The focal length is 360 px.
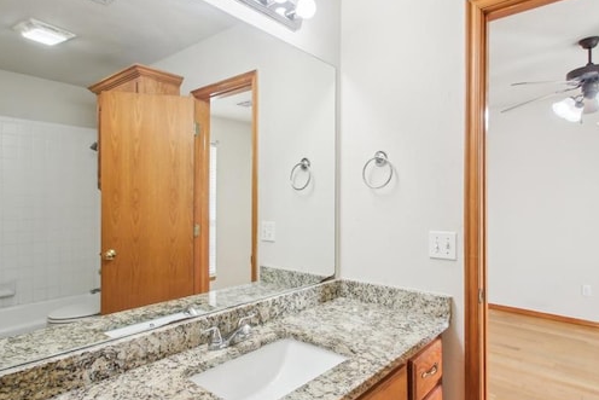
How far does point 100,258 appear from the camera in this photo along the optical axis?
1.05 m

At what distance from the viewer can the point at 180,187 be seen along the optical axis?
4.15ft

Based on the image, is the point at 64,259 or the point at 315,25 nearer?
the point at 64,259

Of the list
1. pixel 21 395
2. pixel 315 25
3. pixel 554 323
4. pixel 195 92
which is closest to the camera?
pixel 21 395

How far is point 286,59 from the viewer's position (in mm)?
1623

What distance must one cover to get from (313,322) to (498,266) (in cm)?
369

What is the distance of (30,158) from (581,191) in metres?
4.55

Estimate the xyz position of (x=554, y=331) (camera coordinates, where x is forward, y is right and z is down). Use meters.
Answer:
(3.45, 2.58, 1.33)

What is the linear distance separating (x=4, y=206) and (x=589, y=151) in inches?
182

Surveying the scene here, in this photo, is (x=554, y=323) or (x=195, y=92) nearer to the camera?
(x=195, y=92)

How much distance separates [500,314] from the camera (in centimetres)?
403

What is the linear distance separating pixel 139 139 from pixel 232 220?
1.60ft

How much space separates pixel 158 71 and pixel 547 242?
170 inches

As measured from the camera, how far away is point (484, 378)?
140 cm

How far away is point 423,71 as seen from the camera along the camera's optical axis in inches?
59.5

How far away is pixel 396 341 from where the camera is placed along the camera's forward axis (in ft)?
3.99

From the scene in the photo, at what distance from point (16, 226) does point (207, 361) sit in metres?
0.61

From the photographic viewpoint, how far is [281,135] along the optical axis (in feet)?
5.51

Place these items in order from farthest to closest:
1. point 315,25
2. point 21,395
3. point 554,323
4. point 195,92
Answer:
point 554,323
point 315,25
point 195,92
point 21,395

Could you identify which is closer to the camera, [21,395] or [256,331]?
[21,395]

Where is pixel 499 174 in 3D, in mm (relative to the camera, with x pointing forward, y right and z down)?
(4239, 2470, -313)

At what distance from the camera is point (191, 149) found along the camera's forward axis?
1286 millimetres

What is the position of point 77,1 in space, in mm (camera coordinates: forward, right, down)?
(986, -585, -527)
